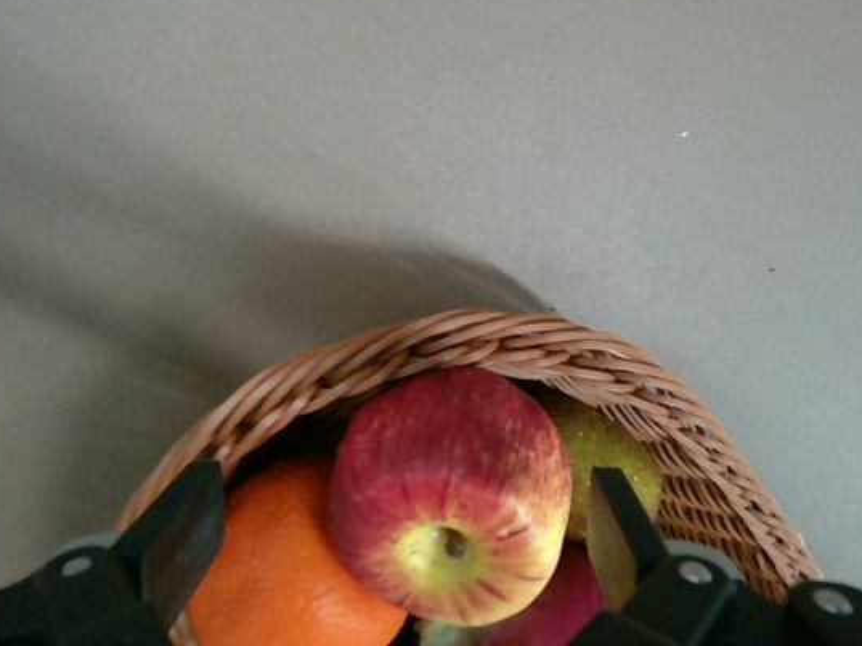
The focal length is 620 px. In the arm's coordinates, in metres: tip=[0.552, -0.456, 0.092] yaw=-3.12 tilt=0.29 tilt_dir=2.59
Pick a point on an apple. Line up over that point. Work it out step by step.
Apple: pixel (450, 481)
Where the gripper would land: (407, 502)
Offset right in the image: about 0.010 m
Offset up in the image: about 0.008 m
Image right, in the arm's axes = (cos(yaw), sin(yaw)) = (cos(-3.12), sin(-3.12)) = (-1.000, -0.022)
Image up, in the arm's axes = (-sin(yaw), cos(yaw)) = (0.022, -1.000)
Move = offset right * image right + offset up * image up = 0.010 * (-1.000, -0.022) + 0.008 * (0.022, -1.000) = (-0.010, -0.008) m
New position = tip + move = (0.552, -0.456) + (-0.010, -0.008) = (0.542, -0.464) m
Length of the move = sqrt((-0.010)^2 + (-0.008)^2) = 0.013 m
Lined up before the move (within 0.02 m)? 0.013 < 0.02, so yes
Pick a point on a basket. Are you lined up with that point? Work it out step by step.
Basket: pixel (292, 405)
Where the gripper would land: (407, 502)
Offset right in the image: about -0.028 m
Offset up in the image: about 0.018 m
Image right, in the arm's axes = (cos(yaw), sin(yaw)) = (cos(-3.12), sin(-3.12)) = (-1.000, -0.022)
Image up, in the arm's axes = (-sin(yaw), cos(yaw)) = (0.022, -1.000)
Move = offset right * image right + offset up * image up = -0.028 * (-1.000, -0.022) + 0.018 * (0.022, -1.000) = (0.028, -0.017) m
New position = tip + move = (0.552, -0.456) + (0.028, -0.017) = (0.580, -0.473) m
Length of the move = sqrt(0.028^2 + (-0.017)^2) = 0.033 m
Lined up (within 0.02 m)? 0.033 >= 0.02, so no
